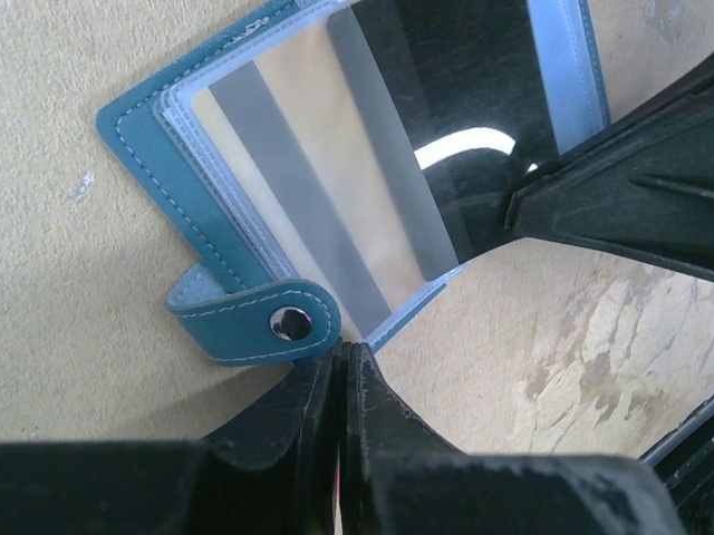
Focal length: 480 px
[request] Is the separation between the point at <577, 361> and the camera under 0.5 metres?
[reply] Yes
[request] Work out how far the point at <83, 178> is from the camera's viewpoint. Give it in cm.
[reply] 11.1
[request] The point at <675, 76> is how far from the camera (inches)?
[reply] 8.4
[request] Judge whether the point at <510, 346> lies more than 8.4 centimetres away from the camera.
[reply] Yes
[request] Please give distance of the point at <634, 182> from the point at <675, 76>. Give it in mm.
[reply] 117
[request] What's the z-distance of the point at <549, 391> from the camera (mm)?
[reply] 224
